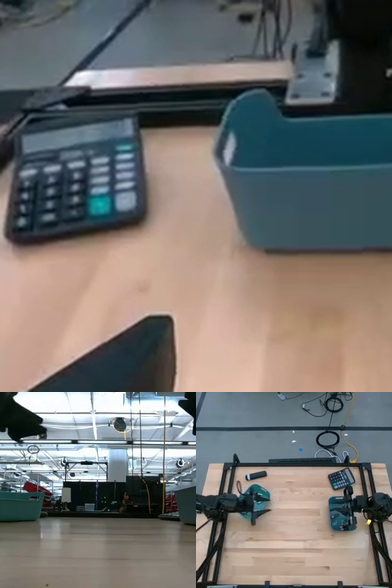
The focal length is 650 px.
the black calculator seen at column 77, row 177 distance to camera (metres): 0.59
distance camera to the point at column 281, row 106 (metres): 0.66
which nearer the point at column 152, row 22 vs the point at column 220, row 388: point at column 220, row 388
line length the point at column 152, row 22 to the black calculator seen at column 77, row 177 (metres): 3.88
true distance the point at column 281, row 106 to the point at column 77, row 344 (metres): 0.33
